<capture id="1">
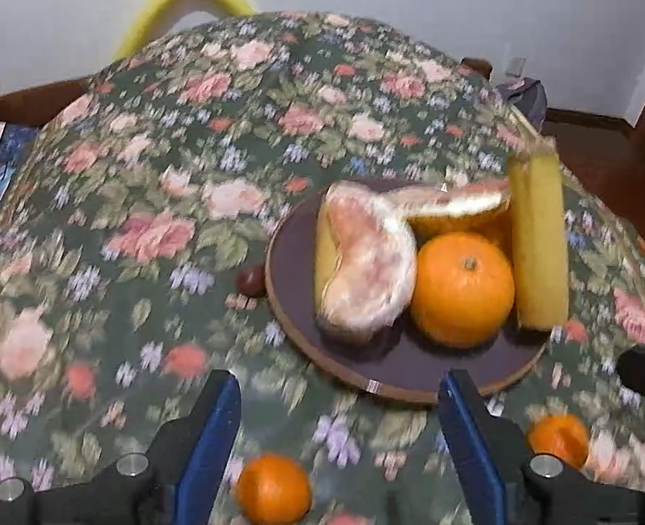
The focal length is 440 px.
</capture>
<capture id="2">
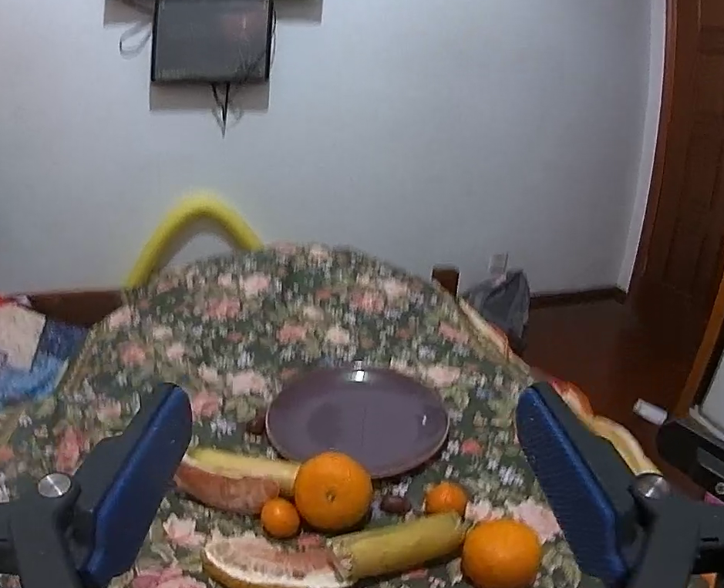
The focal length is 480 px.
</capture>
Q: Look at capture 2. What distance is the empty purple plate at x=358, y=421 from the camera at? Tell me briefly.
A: 20.3 in, roughly.
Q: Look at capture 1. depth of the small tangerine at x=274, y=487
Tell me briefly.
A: Depth: 6.8 in.
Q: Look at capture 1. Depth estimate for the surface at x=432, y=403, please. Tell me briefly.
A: Approximately 8.5 in.
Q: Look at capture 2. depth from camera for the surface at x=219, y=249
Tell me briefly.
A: About 66.0 in from the camera.
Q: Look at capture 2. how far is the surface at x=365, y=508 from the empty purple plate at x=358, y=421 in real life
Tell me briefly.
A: approx 5.8 in
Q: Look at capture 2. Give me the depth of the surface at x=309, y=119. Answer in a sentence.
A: The depth is 62.7 in.
